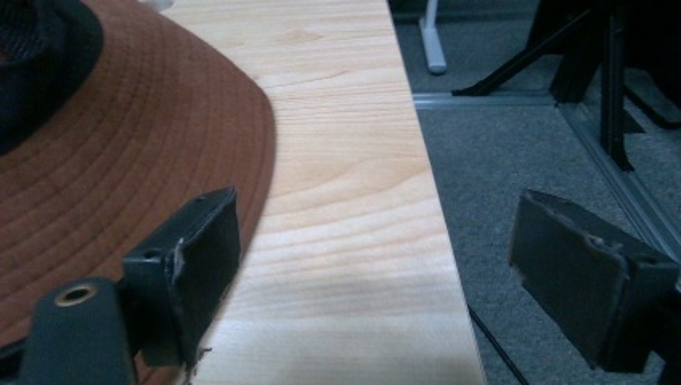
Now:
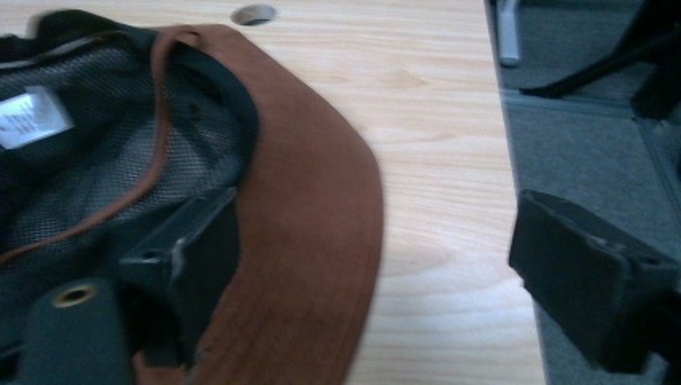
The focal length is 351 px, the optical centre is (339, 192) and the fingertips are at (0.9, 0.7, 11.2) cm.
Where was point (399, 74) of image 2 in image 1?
[295, 33]
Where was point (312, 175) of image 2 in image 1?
[188, 107]
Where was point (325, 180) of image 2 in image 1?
[204, 111]
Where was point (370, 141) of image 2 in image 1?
[264, 87]
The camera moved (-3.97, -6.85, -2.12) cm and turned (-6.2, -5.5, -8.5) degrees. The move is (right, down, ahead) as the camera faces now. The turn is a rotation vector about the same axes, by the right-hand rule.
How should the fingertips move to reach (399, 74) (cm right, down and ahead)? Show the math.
Same point in image 1: (295, 33)
Lens distortion: small
Without the rotation = (295, 33) rotated by (6.2, 5.5, 8.5) degrees = (355, -17)
Shift in y = -17 - 74 = -91 px
Pixels from centre = -17 - 192 = -209 px
Depth = (focal length * move down - pixels from centre * move ahead) / shift = (351 * (-6.85) - (-209) * (-2.12)) / (-91) = (-2404.35 - 443.08) / (-91) = -2847.43 / (-91) = 31.3 cm
Right of the camera = (x - centre x) * depth / focal length = (399 - 339) * 31.3 / 351 = 5.4 cm
Down from the camera = (y - centre y) * depth / focal length = (74 - 192) * 31.3 / 351 = -10.5 cm
Offset = (right, down, depth) - fingertips = (5.4, -10.5, 31.3) - (0.9, 0.7, 11.2) = (4.5, -11.2, 20.1) cm
Between the fingers? no
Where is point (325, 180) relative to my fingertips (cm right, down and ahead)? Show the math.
Same point in image 1: (204, 111)
Lens distortion: small
Without the rotation = (204, 111) rotated by (6.2, 5.5, 8.5) degrees = (254, 56)
Shift in y = 56 - 180 = -124 px
Pixels from centre = 56 - 192 = -136 px
Depth = (focal length * move down - pixels from centre * move ahead) / shift = (351 * (-6.85) - (-136) * (-2.12)) / (-124) = (-2404.35 - 288.32) / (-124) = -2692.67 / (-124) = 21.7 cm
Right of the camera = (x - centre x) * depth / focal length = (325 - 339) * 21.7 / 351 = -0.9 cm
Down from the camera = (y - centre y) * depth / focal length = (180 - 192) * 21.7 / 351 = -0.7 cm
Offset = (right, down, depth) - fingertips = (-0.9, -0.7, 21.7) - (0.9, 0.7, 11.2) = (-1.8, -1.4, 10.5) cm
Between the fingers? no
